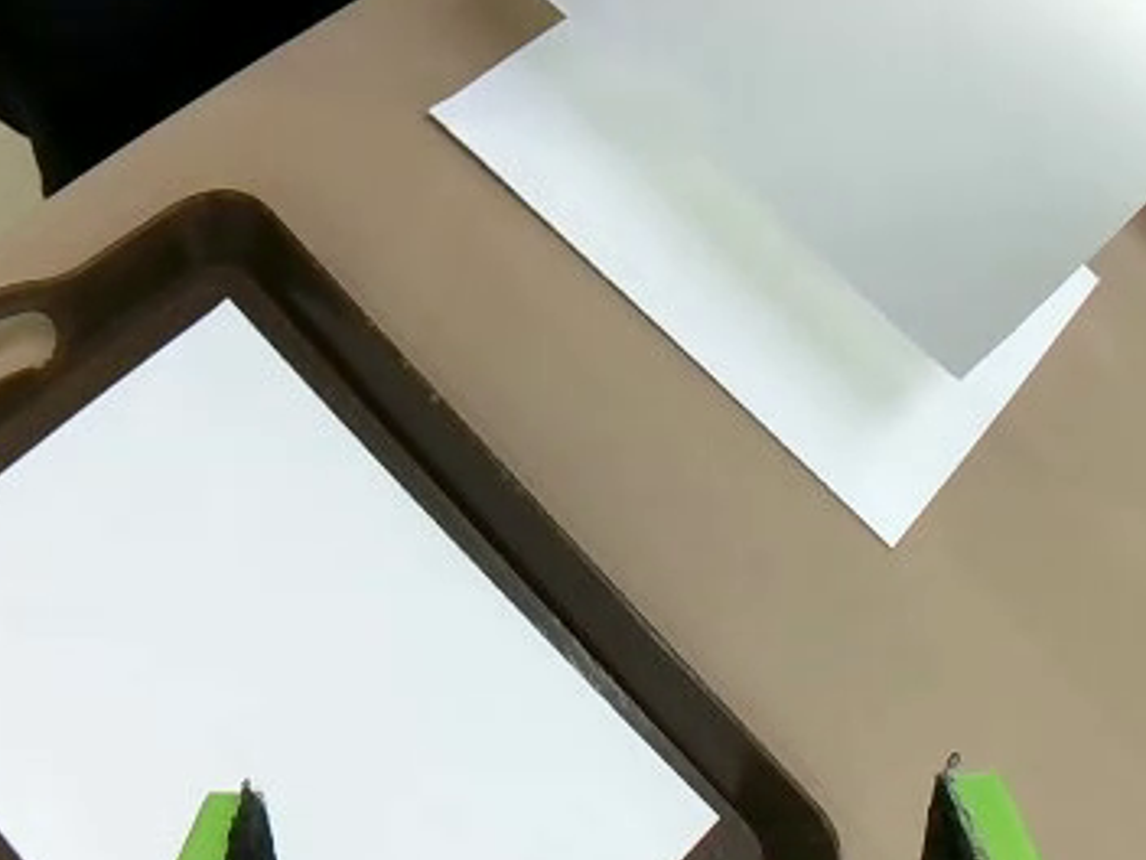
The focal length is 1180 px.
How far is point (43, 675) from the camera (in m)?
0.42
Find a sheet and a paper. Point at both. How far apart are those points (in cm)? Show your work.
Sheet: at (584, 135), depth ≈ 55.6 cm
Paper: at (200, 597), depth ≈ 44.1 cm
Difference across the image ≈ 25.9 cm
Depth difference = 55.6 − 44.1 = 11.5 cm
Total distance = √(difference across the image² + depth difference²) = √(25.9² + 11.5²) = 28.3 cm
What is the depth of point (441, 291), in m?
0.51
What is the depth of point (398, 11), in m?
0.56
